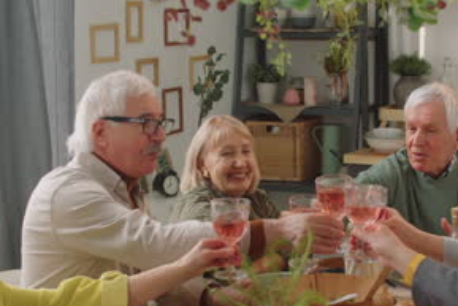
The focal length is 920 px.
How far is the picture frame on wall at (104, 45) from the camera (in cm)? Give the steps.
Edge pixels: (105, 23), (104, 63)
True size ~ 18.4 cm
Size in pixels = sqrt((105 - 104)**2 + (63 - 23)**2) = 40 px
Distance = focal length * true size / size in pixels = 920 * 18.4 / 40 = 423.2 cm
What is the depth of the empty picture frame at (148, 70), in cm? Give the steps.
Edge pixels: (155, 57), (155, 85)
True size ~ 14.1 cm
Size in pixels = 85 - 57 = 28 px
Distance = focal length * true size / size in pixels = 920 * 14.1 / 28 = 463.3 cm
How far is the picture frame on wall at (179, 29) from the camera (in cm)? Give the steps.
Edge pixels: (177, 8), (177, 45)
True size ~ 19.6 cm
Size in pixels = 45 - 8 = 37 px
Distance = focal length * true size / size in pixels = 920 * 19.6 / 37 = 487.4 cm
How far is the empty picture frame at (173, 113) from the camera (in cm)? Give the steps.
Edge pixels: (171, 87), (174, 134)
True size ~ 24.3 cm
Size in pixels = sqrt((174 - 171)**2 + (134 - 87)**2) = 47 px
Distance = focal length * true size / size in pixels = 920 * 24.3 / 47 = 475.7 cm
